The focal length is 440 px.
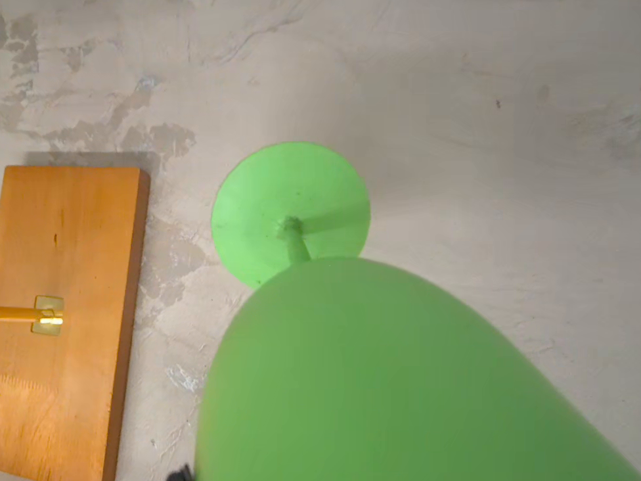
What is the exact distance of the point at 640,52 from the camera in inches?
12.53

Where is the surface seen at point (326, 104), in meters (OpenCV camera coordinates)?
(0.001, -0.086, 0.320)

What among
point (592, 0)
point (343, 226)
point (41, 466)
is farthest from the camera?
point (592, 0)

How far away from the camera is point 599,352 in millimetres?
291

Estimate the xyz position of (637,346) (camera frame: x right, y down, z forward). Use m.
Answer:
(0.158, 0.053, 0.291)

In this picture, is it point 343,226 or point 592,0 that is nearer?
point 343,226

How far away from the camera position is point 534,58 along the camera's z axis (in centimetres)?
32.0

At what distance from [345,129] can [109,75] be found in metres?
0.19

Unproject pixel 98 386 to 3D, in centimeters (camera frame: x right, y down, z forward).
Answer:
(-14.8, 9.3, 27.0)

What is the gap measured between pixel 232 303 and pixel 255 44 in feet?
0.59

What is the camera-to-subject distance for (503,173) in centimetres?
30.8

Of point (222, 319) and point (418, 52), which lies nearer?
point (222, 319)

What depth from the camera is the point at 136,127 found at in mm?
323

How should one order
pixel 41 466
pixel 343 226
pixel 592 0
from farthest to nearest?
pixel 592 0
pixel 41 466
pixel 343 226

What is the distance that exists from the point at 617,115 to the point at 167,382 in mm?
309

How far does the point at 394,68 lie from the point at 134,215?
0.648 feet

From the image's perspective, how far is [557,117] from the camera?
31.3 centimetres

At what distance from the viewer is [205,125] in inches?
12.63

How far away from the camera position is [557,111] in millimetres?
314

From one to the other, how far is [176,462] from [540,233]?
25.9 centimetres

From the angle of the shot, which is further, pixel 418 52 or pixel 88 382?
pixel 418 52

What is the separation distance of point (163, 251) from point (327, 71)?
0.17m

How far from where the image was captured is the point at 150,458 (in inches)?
11.08
